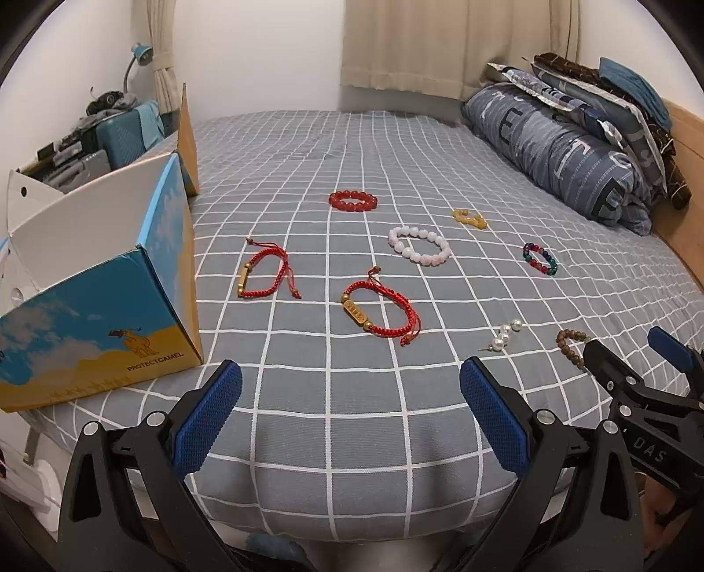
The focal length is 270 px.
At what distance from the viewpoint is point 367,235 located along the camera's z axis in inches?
13.07

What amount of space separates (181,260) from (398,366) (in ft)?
0.691

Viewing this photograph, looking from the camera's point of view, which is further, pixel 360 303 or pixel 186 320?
pixel 360 303

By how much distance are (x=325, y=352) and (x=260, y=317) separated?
70 mm

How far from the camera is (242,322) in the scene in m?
0.225

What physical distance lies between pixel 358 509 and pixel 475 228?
0.387 meters

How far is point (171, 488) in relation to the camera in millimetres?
38

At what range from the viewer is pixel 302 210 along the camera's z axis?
0.386 metres

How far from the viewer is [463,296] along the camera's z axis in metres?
0.258

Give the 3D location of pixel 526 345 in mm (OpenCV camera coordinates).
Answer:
(165, 53, 209)

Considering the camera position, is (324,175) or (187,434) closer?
(187,434)

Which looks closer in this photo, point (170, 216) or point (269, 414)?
point (269, 414)

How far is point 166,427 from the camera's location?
0.197 feet

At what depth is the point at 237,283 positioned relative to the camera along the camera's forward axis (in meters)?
0.263

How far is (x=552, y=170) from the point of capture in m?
0.573

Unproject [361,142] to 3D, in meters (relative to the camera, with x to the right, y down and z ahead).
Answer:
(0.041, -0.486, 0.810)

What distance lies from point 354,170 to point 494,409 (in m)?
0.581

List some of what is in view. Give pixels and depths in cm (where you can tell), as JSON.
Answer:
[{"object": "grey checked bedsheet", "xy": [335, 145], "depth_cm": 75.8}, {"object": "white bead bracelet", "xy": [419, 244]}, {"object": "lamp", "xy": [137, 57]}, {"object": "red bead bracelet", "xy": [353, 201]}, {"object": "open blue-and-yellow box", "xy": [101, 317]}]
